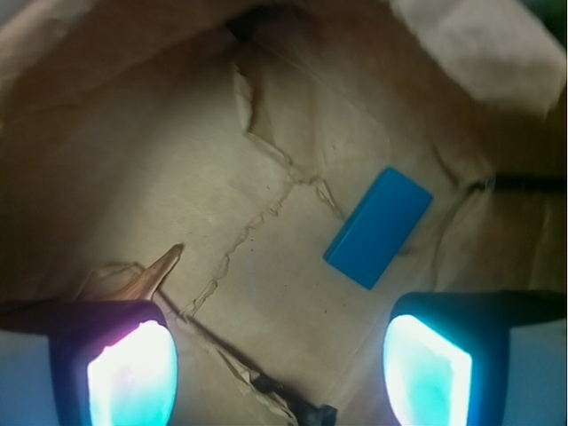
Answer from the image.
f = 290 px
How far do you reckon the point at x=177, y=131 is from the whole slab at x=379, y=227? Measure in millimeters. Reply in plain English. Best guess: 122 mm.
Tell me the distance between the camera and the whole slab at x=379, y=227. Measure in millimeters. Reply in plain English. About 152 mm.
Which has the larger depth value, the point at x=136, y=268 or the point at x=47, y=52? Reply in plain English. It would be the point at x=136, y=268.
